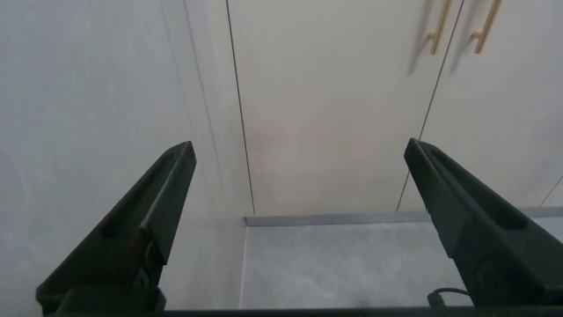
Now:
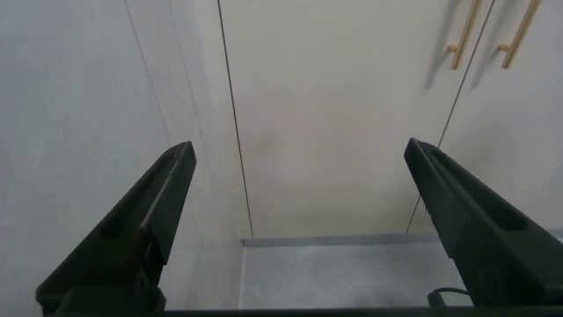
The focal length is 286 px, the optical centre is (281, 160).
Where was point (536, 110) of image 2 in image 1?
[509, 92]
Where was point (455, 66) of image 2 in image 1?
[433, 51]
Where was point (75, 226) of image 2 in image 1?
[127, 152]
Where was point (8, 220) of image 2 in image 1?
[93, 131]
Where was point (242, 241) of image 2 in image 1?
[244, 219]
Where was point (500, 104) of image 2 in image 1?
[476, 86]
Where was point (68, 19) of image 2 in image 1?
out of view
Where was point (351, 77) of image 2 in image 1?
[342, 62]
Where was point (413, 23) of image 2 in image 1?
[395, 13]
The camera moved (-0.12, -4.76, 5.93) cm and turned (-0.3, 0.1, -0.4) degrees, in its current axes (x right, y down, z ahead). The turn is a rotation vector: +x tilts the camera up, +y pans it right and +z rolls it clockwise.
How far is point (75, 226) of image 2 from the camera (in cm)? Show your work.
Same point in image 1: (127, 152)
Lens distortion: small
Without the rotation = (127, 152) rotated by (0.3, -0.1, 0.4) degrees = (126, 149)
Shift in y = 149 - 226 = -77 px
Pixels from centre = 149 - 160 = -11 px
Depth = (focal length × move down - pixels from centre × move ahead) / shift = (286 × (-4.76) - (-11) × 5.93) / (-77) = (-1361.36 - (-65.23)) / (-77) = -1296.13 / (-77) = 16.8 cm
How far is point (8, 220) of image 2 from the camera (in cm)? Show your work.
Same point in image 1: (93, 131)
Lens distortion: too large to triangulate
Estimated depth ≈ 12.5 cm
